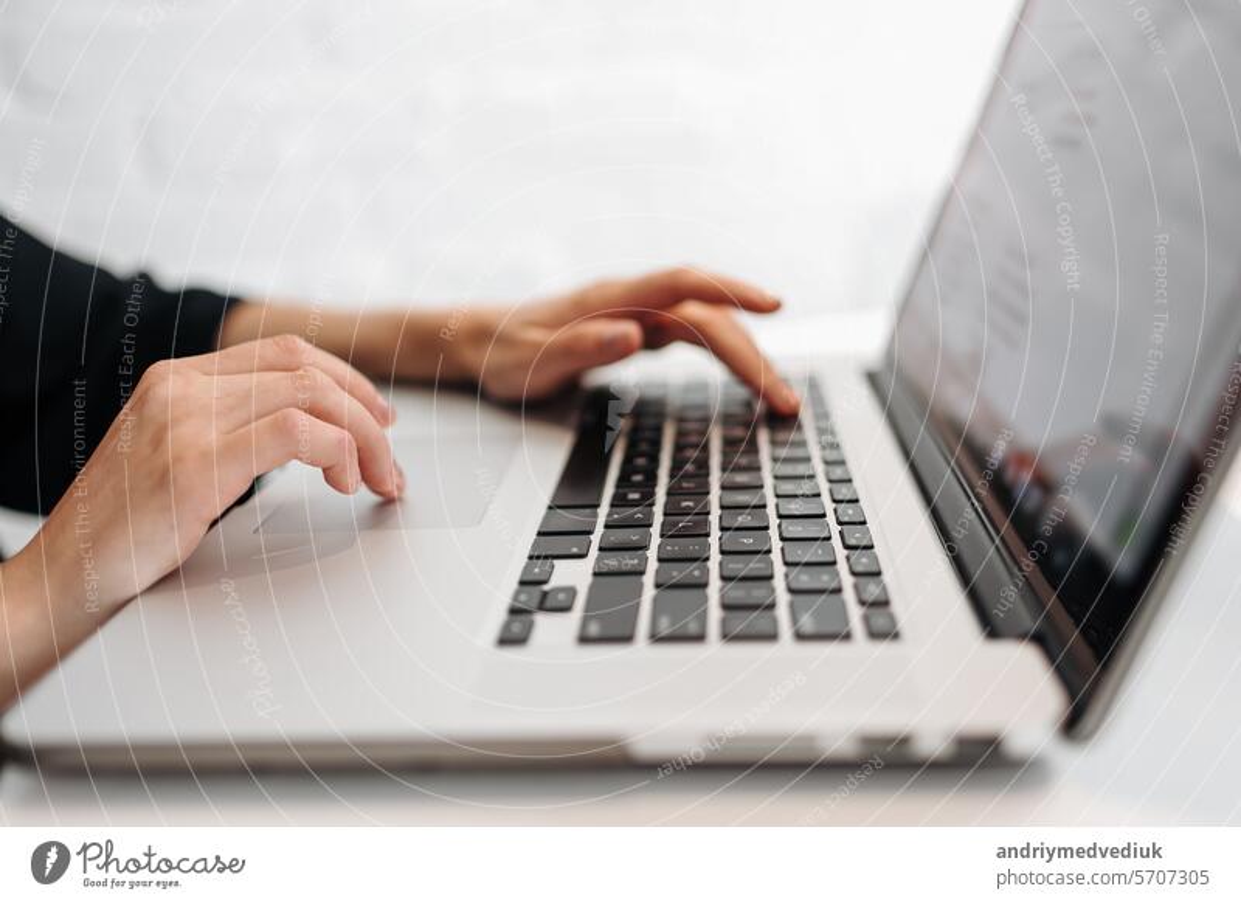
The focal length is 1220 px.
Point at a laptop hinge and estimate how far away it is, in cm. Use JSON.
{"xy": [981, 545], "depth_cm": 35.8}
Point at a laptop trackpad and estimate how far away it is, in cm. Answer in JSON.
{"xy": [427, 492], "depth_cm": 41.9}
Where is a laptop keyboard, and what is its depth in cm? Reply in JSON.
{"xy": [705, 528], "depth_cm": 37.0}
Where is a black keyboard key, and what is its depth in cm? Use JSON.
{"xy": [587, 456], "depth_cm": 44.5}
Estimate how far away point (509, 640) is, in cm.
32.1
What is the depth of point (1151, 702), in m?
0.321
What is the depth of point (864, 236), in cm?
66.6
